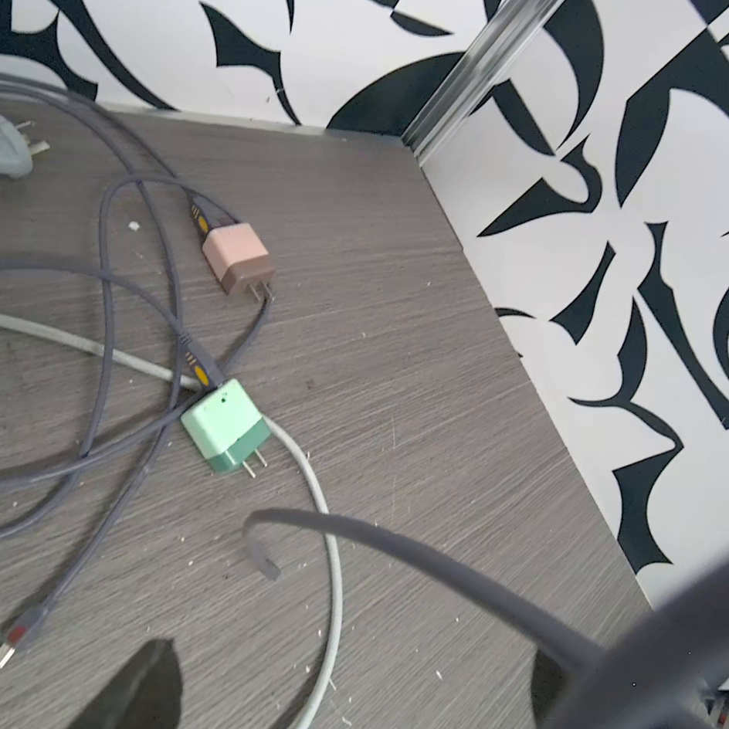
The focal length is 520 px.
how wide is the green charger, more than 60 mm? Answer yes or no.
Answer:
no
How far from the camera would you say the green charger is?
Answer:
It's roughly 335 mm from the lens.
